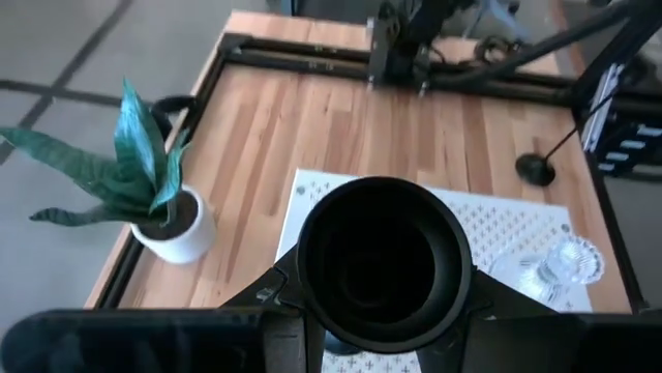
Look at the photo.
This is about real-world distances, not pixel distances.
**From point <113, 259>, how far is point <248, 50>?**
48.8 centimeters.

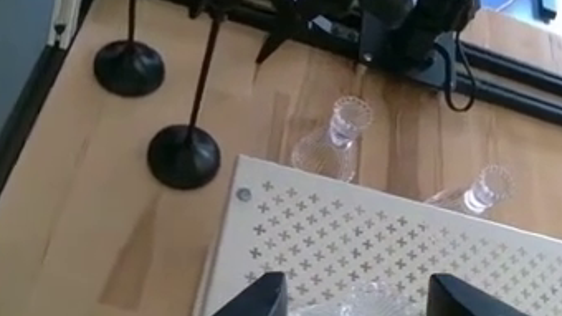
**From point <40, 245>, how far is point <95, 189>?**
6.7 centimeters.

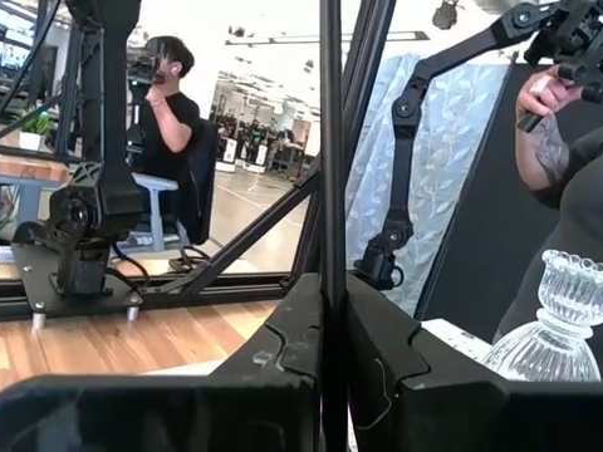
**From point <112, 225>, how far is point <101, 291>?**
9.8 centimeters.

